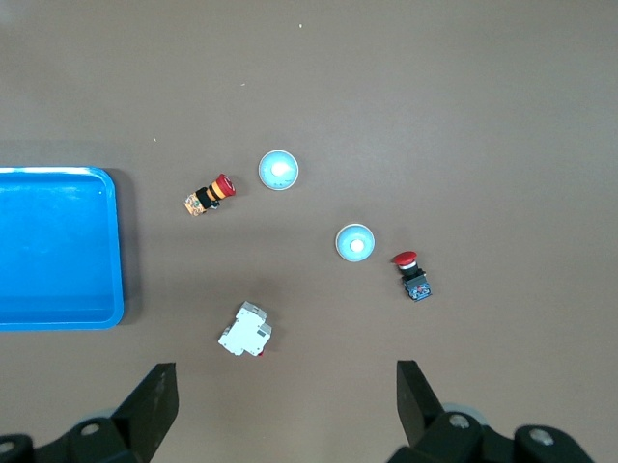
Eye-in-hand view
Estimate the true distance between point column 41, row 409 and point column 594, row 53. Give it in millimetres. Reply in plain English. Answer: About 1115 mm.
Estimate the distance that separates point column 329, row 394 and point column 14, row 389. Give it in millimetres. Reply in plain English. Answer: About 556 mm.
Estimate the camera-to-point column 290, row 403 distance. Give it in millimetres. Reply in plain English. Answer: Roughly 668 mm.
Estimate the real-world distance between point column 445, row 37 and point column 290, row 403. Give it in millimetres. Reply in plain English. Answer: I get 671 mm.
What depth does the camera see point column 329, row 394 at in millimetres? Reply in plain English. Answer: Around 667 mm.
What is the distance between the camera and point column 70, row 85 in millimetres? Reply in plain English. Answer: Point column 70, row 85 sits about 586 mm away.
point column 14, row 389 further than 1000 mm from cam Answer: No.
